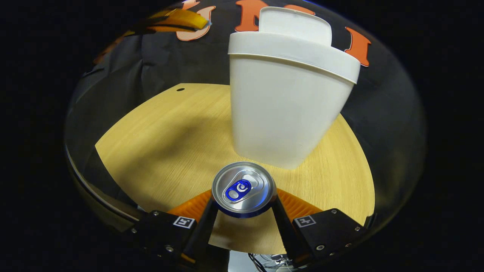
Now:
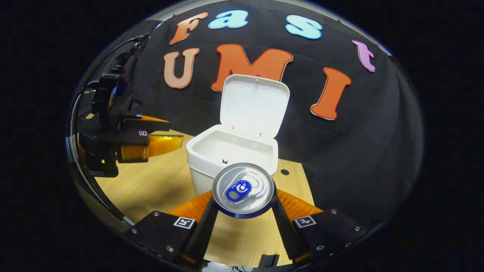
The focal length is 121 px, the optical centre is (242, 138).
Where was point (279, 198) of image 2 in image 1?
on the gripper
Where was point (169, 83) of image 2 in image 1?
[183, 38]
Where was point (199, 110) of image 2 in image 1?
[222, 54]
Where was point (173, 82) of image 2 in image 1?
[188, 35]
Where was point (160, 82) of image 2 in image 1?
[175, 39]
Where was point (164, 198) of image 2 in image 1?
[183, 140]
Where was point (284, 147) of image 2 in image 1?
hidden
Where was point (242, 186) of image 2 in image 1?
moved
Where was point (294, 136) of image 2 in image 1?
hidden
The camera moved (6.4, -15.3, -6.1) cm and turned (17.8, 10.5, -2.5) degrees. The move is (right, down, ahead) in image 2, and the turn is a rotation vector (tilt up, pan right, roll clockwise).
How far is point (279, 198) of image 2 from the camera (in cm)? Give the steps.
Match in image 1: it moves with the camera, so can't triangulate
Depth ≈ 11.3 cm
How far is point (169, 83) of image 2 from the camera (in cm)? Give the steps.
Match in image 1: (183, 38)
Lens distortion: too large to triangulate
Depth ≈ 57.6 cm
